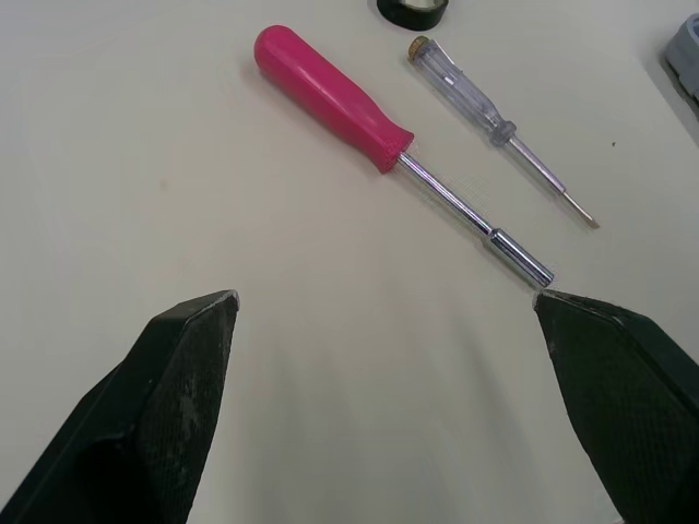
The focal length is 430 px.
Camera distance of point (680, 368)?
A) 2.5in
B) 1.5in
A
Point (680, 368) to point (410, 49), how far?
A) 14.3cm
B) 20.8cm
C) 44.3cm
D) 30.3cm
B
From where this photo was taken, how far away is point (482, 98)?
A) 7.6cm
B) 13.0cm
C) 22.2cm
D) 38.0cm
C
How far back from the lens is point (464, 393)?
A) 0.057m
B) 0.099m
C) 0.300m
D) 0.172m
D
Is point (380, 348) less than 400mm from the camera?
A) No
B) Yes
B
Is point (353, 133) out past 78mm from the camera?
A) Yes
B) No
A
